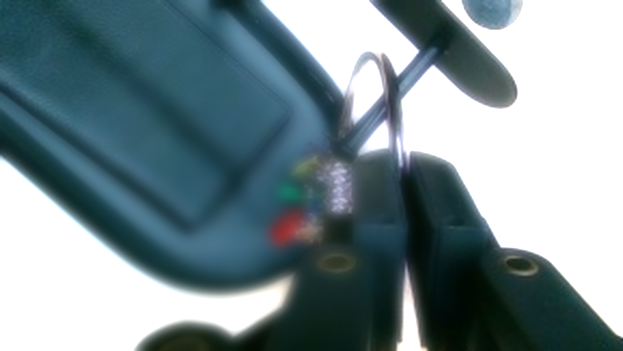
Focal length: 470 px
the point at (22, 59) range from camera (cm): 27
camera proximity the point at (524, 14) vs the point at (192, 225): point at (192, 225)
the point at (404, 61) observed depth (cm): 32
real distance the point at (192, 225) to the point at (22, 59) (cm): 13
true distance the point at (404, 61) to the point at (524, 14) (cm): 10
